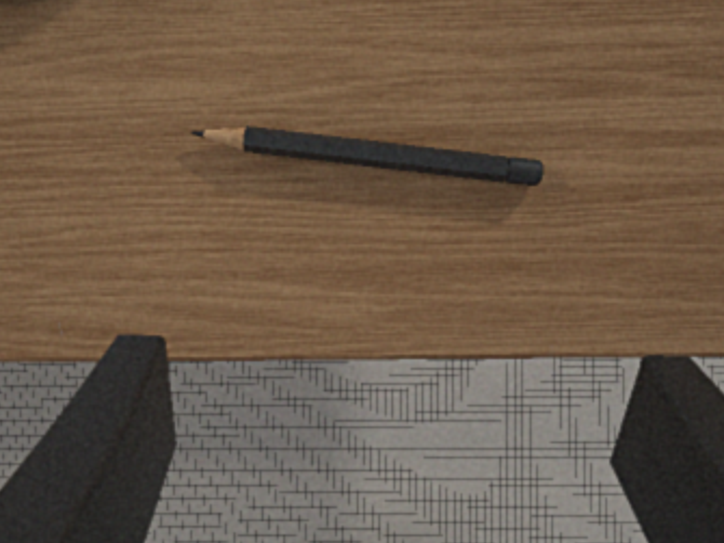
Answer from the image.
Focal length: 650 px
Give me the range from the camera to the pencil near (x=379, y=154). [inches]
7.8

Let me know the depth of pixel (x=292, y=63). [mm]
202

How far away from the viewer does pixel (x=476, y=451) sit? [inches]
38.5

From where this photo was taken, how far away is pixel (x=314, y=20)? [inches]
7.9

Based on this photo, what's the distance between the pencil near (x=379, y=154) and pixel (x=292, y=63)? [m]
0.041

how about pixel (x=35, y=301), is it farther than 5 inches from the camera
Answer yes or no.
Yes.

